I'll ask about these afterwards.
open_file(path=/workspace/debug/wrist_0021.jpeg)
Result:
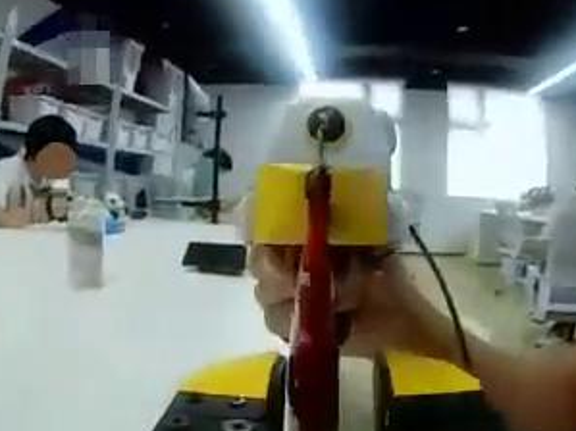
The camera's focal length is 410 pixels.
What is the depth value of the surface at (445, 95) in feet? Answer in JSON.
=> {"result_ft": 15.9}
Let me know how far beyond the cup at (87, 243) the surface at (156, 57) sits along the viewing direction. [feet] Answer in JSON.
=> {"result_ft": 12.8}
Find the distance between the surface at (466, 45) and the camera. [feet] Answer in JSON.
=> {"result_ft": 12.8}
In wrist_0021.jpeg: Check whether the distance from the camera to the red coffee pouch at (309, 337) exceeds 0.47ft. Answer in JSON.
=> {"result": false}
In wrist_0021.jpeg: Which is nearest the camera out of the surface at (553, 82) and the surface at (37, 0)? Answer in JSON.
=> {"result": "surface at (37, 0)"}
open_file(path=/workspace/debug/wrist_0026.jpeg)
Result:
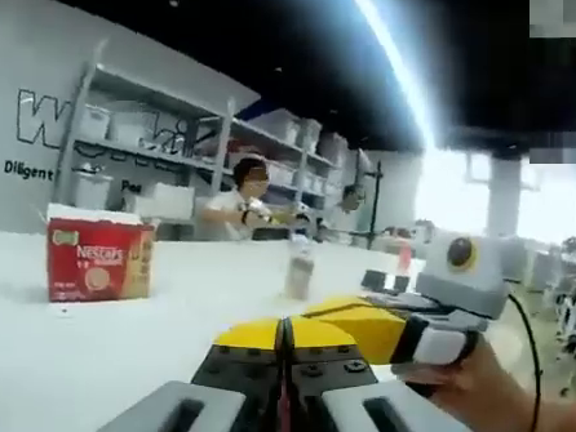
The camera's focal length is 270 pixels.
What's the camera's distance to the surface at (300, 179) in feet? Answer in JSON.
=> {"result_ft": 12.5}
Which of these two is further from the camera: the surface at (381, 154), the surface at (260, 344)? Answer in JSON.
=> {"result": "surface at (381, 154)"}
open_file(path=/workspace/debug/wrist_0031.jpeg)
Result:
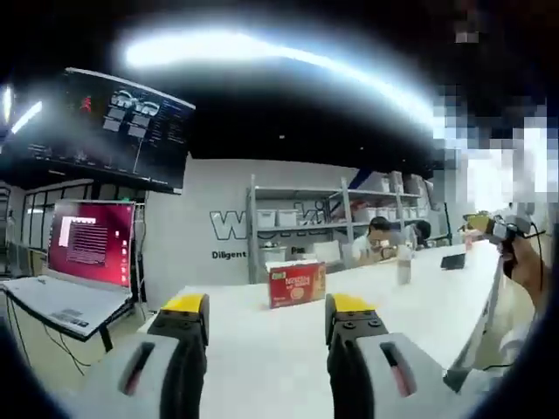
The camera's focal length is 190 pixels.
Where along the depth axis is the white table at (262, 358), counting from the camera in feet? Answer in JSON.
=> {"result_ft": 1.0}
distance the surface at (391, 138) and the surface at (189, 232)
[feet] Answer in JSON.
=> {"result_ft": 12.7}
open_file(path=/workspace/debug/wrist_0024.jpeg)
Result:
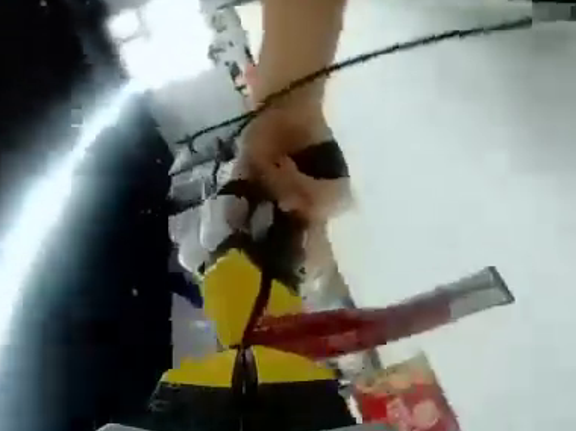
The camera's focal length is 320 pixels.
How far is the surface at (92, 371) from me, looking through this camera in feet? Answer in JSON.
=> {"result_ft": 6.5}
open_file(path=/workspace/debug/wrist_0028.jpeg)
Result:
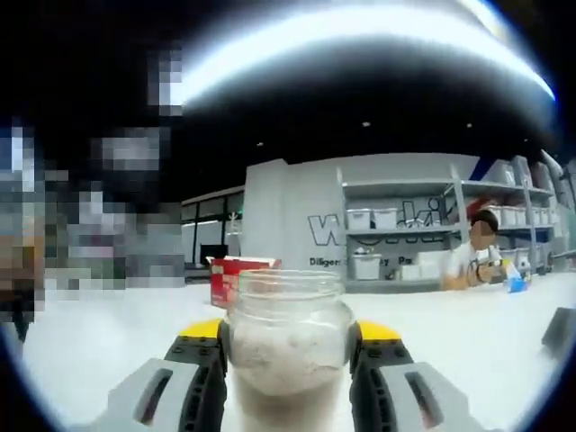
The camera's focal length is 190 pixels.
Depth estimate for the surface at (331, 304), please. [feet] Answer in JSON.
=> {"result_ft": 0.3}
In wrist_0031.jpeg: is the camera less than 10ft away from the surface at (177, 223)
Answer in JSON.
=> {"result": true}
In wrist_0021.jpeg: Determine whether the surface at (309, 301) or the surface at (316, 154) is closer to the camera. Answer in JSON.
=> {"result": "surface at (309, 301)"}
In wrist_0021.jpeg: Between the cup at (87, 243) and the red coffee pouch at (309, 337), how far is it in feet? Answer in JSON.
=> {"result_ft": 2.4}
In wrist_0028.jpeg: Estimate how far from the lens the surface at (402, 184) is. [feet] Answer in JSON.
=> {"result_ft": 6.2}
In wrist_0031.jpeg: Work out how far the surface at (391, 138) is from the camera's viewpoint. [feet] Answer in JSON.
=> {"result_ft": 8.8}
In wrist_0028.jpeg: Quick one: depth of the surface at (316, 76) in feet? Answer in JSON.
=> {"result_ft": 4.8}
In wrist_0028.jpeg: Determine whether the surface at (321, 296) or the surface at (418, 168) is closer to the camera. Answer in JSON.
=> {"result": "surface at (321, 296)"}
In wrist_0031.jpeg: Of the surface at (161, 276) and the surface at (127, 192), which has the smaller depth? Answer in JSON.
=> {"result": "surface at (161, 276)"}
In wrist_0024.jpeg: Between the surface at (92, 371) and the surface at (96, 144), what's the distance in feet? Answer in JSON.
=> {"result_ft": 8.6}
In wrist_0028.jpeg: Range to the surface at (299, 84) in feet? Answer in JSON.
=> {"result_ft": 5.1}
